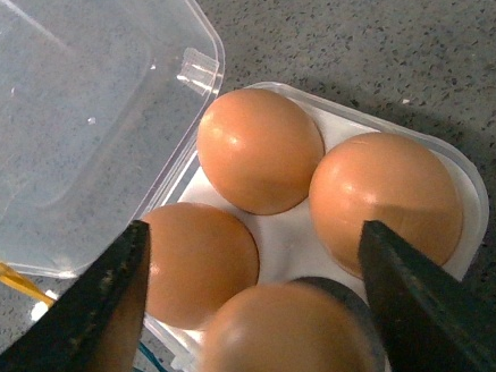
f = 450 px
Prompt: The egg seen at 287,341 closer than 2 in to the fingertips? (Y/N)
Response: Y

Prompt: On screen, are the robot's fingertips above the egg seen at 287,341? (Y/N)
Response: Y

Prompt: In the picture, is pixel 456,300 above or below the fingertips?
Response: below

